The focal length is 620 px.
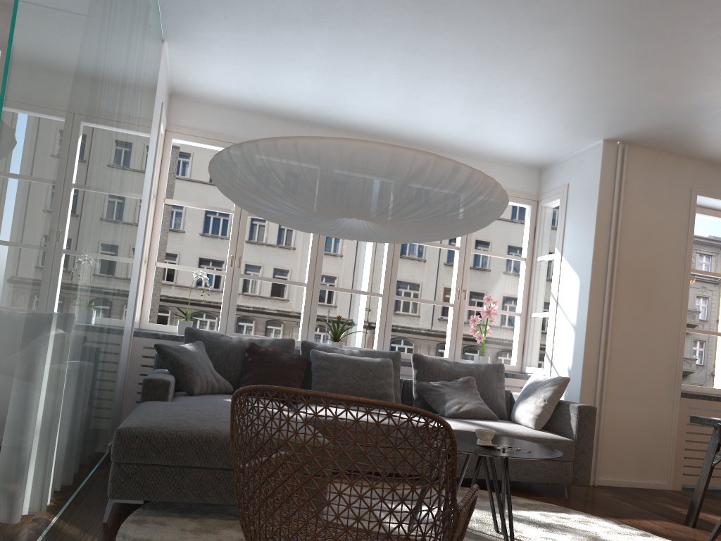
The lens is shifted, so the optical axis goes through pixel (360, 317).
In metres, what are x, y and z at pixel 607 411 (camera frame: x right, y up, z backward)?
(1.99, -0.76, -5.02)

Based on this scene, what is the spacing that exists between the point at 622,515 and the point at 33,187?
12.3 feet

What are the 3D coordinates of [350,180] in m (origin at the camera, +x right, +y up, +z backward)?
(-0.04, 0.55, -2.50)

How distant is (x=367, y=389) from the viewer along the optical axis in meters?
4.60

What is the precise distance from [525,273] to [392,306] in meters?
1.37

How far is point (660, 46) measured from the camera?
11.8ft

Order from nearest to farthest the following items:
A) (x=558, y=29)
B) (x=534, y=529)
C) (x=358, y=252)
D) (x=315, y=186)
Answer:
(x=315, y=186) → (x=534, y=529) → (x=558, y=29) → (x=358, y=252)

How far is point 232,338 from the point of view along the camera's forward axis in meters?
4.67

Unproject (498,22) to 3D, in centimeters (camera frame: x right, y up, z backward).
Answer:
(78, 168, -354)

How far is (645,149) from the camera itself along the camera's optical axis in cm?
518

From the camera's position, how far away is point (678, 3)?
3181 millimetres

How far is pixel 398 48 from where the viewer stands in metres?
3.97

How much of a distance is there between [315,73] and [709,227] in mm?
20970

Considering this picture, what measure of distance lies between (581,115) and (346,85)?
70.0 inches

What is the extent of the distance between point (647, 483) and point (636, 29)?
11.4ft

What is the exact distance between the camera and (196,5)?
12.2ft

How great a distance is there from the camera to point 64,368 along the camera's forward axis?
2385mm

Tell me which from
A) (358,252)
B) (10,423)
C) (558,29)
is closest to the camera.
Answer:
(10,423)

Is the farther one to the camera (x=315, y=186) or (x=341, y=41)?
(x=341, y=41)

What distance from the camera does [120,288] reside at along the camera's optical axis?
12.1 feet

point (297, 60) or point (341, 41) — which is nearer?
point (341, 41)

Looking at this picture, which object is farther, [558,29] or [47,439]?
[558,29]

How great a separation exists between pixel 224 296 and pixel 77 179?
3.04 m
